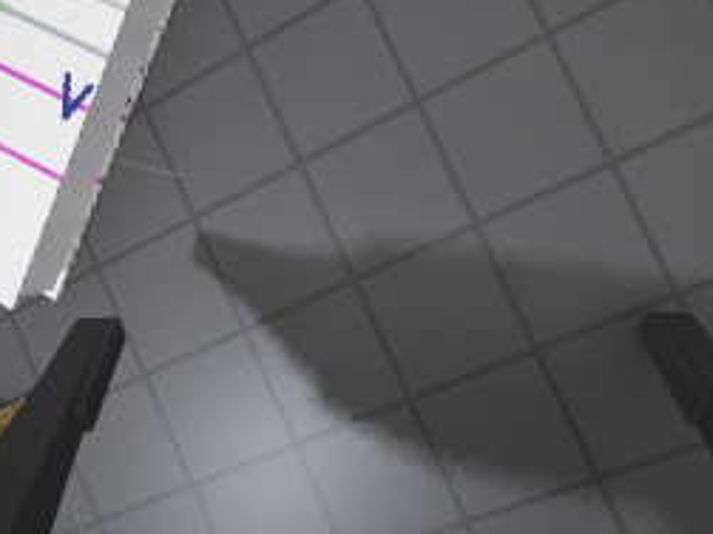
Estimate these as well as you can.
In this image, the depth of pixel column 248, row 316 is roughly 14 cm.
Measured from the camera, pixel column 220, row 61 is 13 cm away.
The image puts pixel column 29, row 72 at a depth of 13 cm.
